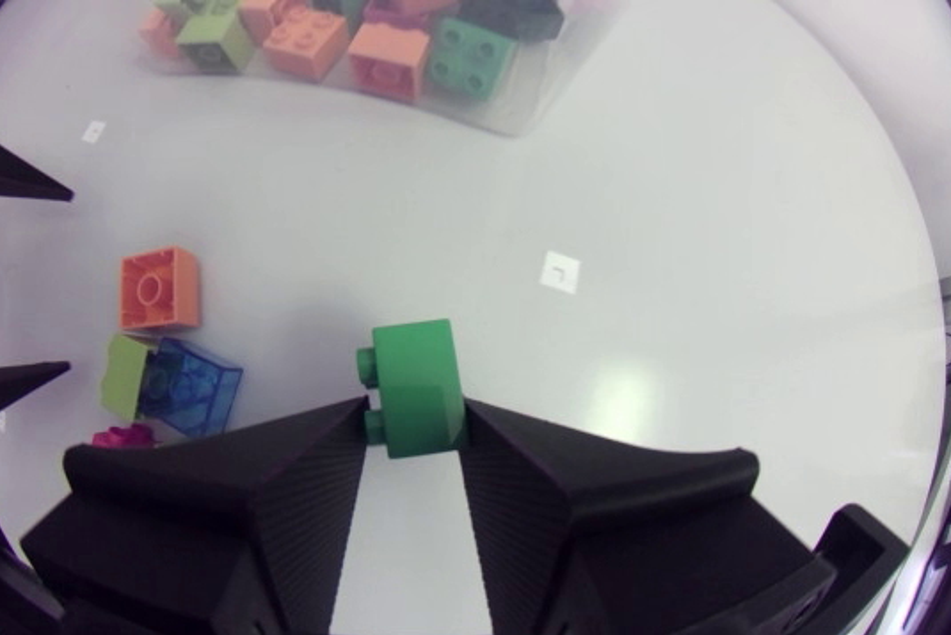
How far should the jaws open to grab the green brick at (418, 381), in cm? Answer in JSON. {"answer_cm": 2.0}
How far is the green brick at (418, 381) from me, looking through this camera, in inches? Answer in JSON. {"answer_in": 3.8}
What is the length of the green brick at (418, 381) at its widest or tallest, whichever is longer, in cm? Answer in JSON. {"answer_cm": 3.3}
